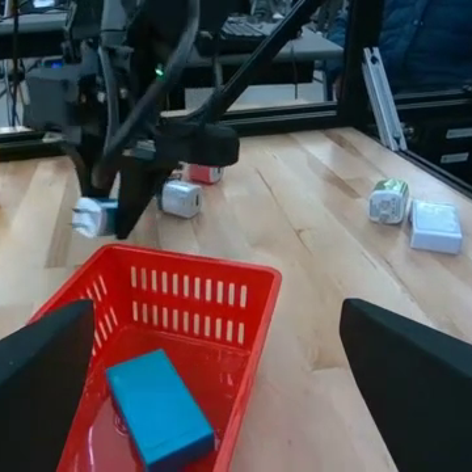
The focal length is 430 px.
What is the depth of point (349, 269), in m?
0.328
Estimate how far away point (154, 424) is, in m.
0.201
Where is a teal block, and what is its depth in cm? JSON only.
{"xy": [156, 407], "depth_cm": 20.8}
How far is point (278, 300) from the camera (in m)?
0.301
